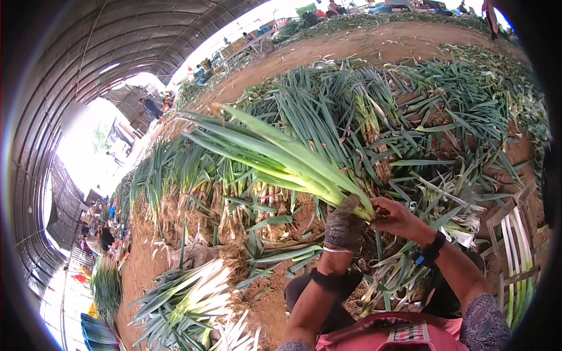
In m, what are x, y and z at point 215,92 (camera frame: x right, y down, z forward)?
(-1.596, -2.142, 3.681)

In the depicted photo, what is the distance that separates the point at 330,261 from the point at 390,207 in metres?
0.162

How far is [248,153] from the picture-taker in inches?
16.22

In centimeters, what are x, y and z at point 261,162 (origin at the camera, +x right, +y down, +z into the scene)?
(-4.7, -4.6, 39.9)

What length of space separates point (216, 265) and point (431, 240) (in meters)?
0.988

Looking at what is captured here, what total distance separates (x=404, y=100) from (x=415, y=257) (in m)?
1.184

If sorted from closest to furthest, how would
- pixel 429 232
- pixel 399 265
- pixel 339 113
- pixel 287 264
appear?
pixel 429 232
pixel 399 265
pixel 287 264
pixel 339 113

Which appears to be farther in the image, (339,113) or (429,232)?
(339,113)

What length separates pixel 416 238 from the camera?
26.2 cm

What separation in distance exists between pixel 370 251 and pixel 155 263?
78.09 inches

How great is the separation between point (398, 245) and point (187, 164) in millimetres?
1598

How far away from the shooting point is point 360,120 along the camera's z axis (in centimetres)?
92.5

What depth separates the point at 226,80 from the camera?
12.894ft

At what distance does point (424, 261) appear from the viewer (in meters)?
0.275

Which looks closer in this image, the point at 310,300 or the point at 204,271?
the point at 310,300

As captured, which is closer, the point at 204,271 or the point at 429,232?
the point at 429,232

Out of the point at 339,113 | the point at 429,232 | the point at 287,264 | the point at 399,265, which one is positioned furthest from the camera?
the point at 339,113

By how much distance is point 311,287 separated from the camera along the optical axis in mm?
303

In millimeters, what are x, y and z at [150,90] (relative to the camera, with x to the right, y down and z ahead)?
(-8490, -5953, 8083)

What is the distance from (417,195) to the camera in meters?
0.650

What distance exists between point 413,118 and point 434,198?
0.603 m

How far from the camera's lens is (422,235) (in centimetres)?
25.2

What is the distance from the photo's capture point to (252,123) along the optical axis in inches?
13.67
